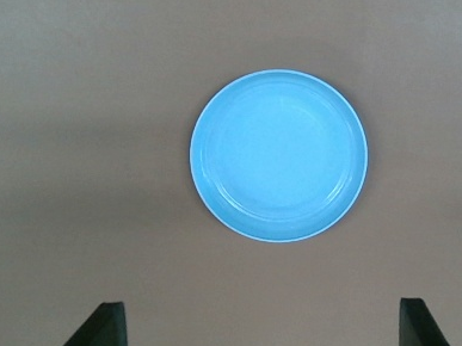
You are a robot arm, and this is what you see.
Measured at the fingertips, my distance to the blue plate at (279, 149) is 0.375 meters.
